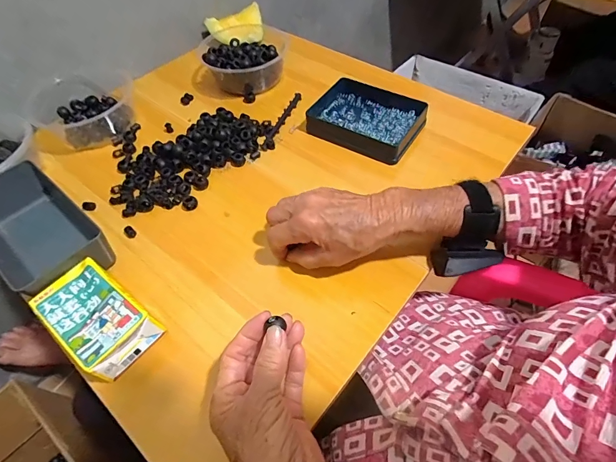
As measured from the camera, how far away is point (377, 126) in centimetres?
51.3

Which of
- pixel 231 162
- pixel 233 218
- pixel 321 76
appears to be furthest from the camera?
pixel 321 76

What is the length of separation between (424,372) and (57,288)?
350mm

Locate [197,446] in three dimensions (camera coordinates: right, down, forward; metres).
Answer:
(-0.090, 0.177, 0.300)

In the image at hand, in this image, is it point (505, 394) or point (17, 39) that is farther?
point (17, 39)

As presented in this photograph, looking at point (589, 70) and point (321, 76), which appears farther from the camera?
point (589, 70)

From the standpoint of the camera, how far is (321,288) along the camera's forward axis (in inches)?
14.93

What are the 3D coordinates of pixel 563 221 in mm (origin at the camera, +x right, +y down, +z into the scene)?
(240, -9, 323)

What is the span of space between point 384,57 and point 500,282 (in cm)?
107.8

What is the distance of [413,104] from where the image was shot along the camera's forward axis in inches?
20.18

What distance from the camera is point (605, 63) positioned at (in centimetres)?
85.4

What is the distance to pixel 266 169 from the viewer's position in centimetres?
49.4

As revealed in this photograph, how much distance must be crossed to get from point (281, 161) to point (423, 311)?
273 mm

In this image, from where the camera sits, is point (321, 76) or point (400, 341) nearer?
point (400, 341)

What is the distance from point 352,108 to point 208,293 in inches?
13.62

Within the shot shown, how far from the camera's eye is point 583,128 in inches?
34.99

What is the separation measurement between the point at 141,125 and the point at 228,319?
1.210ft

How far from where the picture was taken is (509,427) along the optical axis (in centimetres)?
18.5

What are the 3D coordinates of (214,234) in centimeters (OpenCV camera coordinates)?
(-11.2, 0.4, 43.9)

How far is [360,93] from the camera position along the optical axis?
0.555 metres

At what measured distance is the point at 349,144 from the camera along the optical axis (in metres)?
0.497

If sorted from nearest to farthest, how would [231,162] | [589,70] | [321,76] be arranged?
[231,162] → [321,76] → [589,70]

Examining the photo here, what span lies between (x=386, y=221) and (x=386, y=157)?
0.170 meters
